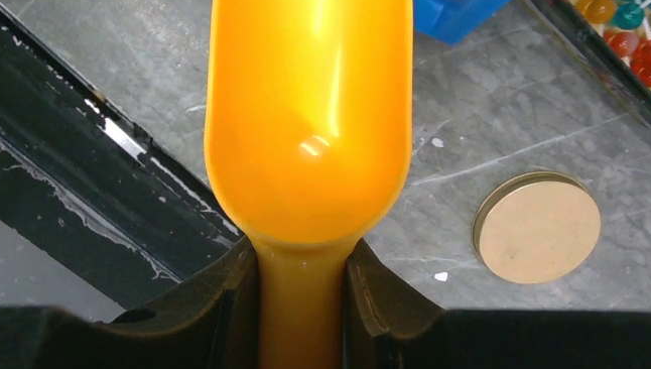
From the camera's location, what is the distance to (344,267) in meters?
0.11

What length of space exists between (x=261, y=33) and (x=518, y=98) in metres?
0.20

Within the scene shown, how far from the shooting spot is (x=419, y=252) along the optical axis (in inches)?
12.56

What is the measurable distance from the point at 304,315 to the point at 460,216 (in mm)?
219

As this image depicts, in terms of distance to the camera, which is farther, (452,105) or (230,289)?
(452,105)

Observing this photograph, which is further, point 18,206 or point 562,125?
point 18,206

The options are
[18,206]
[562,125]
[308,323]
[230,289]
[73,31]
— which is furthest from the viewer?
[18,206]

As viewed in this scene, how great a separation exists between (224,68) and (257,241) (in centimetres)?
4.8

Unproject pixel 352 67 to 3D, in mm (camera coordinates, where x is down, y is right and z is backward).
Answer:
(-32, 7, -119)

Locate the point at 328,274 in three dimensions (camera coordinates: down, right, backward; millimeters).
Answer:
(23, 1, -112)

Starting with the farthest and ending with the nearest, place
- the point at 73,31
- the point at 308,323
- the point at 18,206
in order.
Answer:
1. the point at 18,206
2. the point at 73,31
3. the point at 308,323

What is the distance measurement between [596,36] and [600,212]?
0.15 meters

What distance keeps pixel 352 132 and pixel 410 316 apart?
0.186 ft

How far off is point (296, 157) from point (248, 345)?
4.7 centimetres

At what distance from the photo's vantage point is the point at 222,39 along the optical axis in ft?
0.39

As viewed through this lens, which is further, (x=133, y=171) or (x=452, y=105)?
(x=133, y=171)

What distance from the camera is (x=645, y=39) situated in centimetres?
24.4

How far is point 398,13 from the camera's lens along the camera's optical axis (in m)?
0.12

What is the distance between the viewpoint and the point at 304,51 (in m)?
0.12

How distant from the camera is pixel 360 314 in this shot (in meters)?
0.08

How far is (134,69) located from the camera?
264 mm

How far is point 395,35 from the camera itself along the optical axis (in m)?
0.12

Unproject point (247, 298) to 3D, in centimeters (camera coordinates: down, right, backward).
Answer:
(2.5, -1.7, -9.6)
